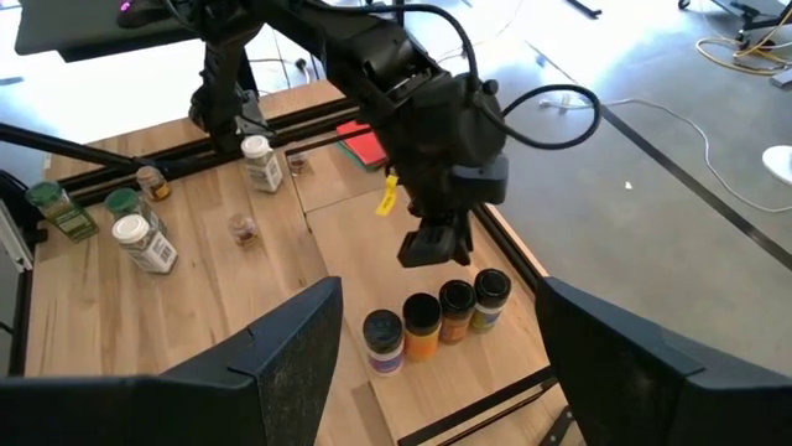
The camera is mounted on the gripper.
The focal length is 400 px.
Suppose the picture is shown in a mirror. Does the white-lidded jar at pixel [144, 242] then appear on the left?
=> no
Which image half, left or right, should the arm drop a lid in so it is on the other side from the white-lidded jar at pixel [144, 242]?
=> right
